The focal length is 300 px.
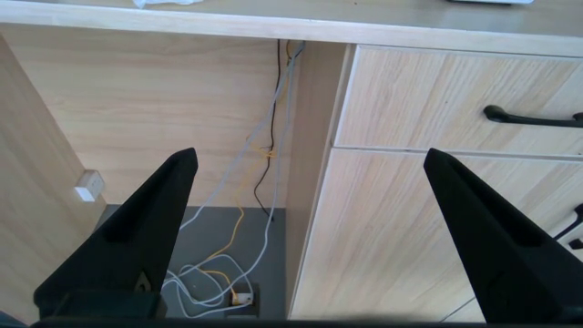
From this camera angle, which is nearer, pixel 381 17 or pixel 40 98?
pixel 381 17

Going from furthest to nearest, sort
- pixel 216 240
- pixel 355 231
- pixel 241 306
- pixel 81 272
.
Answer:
pixel 216 240, pixel 241 306, pixel 355 231, pixel 81 272

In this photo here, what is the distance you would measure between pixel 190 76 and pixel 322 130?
0.519 meters

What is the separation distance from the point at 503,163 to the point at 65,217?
3.644 feet

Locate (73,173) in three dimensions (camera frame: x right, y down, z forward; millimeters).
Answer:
(-677, -7, 946)

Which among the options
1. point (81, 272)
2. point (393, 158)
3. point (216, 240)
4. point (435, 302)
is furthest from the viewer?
point (216, 240)

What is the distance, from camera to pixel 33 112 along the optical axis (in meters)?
0.790

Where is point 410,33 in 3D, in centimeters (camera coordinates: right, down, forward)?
(10.6, -12.4, 26.1)

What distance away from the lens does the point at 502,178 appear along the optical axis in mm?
432

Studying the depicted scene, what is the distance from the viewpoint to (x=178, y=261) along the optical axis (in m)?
1.052

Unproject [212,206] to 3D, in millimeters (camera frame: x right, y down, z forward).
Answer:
(-300, 123, 1185)

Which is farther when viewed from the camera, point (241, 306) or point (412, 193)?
point (241, 306)

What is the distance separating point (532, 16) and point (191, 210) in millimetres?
1114

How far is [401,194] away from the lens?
45.1 cm

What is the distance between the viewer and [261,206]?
118.1cm

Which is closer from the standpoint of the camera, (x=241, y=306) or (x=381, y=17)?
(x=381, y=17)

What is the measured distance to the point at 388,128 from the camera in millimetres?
350

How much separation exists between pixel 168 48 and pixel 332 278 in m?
0.650

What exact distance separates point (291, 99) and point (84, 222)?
2.639ft

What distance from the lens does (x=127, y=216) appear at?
87 millimetres

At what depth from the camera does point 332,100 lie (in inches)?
13.50

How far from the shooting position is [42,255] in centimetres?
84.7

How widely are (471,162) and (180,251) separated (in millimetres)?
963
